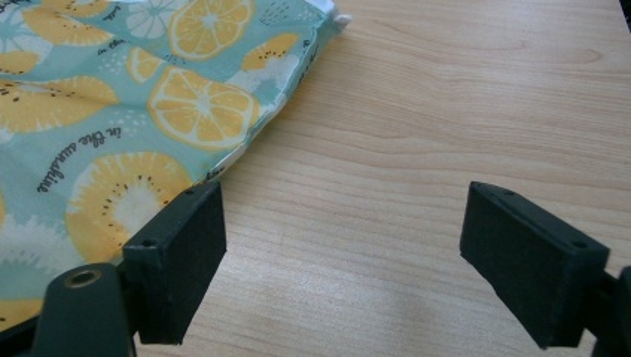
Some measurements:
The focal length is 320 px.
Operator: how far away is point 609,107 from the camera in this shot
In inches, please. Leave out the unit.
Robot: 6.9
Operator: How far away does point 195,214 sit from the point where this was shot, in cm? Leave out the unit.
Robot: 7.8
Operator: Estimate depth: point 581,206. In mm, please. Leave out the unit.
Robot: 146
